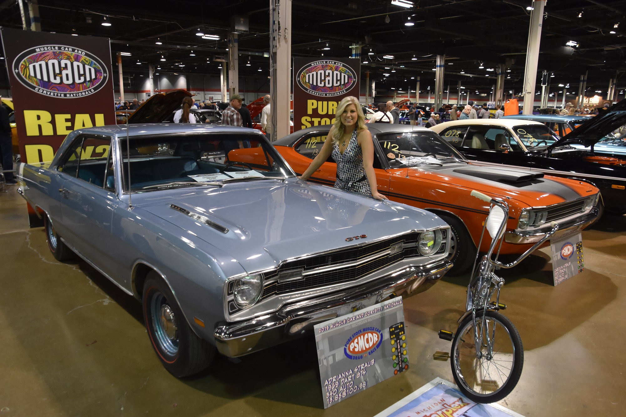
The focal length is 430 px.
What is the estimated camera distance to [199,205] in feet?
9.20

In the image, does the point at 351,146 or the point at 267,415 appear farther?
the point at 351,146

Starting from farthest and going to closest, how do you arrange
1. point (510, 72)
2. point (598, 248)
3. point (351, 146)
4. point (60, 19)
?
point (510, 72)
point (60, 19)
point (598, 248)
point (351, 146)

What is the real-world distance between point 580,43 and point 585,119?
15524mm

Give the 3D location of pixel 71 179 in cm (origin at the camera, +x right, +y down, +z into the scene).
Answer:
(-206, -25, 368)

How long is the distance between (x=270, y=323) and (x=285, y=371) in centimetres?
82

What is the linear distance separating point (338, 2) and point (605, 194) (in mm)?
10547

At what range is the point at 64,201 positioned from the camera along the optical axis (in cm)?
366

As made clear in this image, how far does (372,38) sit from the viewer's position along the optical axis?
1984 centimetres

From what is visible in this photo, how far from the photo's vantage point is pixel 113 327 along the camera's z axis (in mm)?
3223

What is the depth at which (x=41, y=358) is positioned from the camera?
2.84 m

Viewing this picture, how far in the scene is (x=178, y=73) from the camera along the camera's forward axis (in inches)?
1554

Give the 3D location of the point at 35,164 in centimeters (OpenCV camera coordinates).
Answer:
(-301, -48, 468)

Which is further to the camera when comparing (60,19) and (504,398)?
(60,19)

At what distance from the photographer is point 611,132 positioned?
6195 mm

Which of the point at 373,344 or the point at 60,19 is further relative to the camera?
the point at 60,19

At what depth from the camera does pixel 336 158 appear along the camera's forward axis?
12.9 feet

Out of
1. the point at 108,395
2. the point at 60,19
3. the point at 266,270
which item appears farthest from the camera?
the point at 60,19

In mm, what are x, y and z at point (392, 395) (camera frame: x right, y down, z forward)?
(459, 1084, 2490)

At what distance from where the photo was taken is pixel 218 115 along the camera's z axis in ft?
51.4

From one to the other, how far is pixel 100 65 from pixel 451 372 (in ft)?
20.0

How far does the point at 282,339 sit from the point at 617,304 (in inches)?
129

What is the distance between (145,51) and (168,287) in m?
27.3
